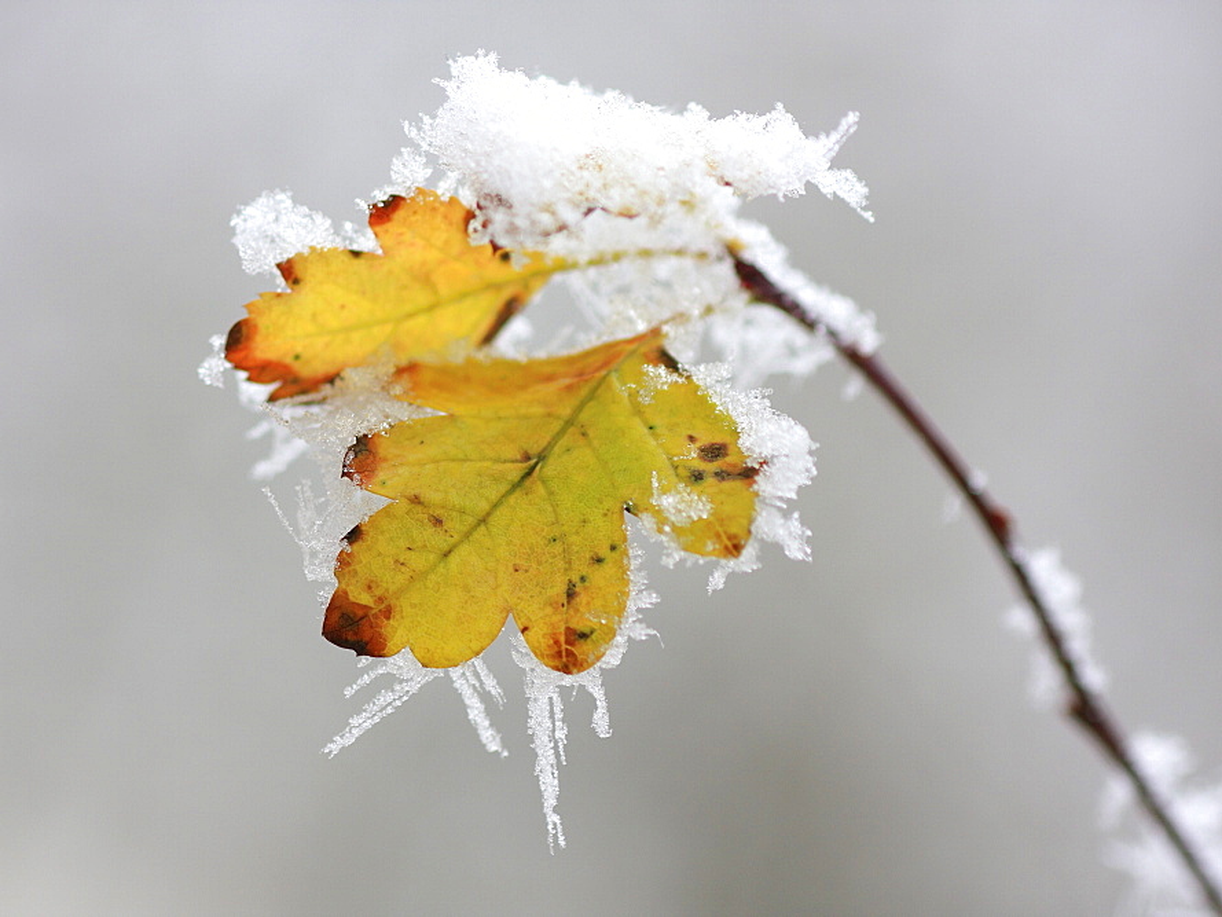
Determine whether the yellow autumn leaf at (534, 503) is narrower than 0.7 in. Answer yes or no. no
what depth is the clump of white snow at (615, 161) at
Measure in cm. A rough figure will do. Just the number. 8
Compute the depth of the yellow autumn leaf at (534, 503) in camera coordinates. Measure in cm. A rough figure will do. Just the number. 9
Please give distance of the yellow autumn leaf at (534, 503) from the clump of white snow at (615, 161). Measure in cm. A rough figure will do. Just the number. 3
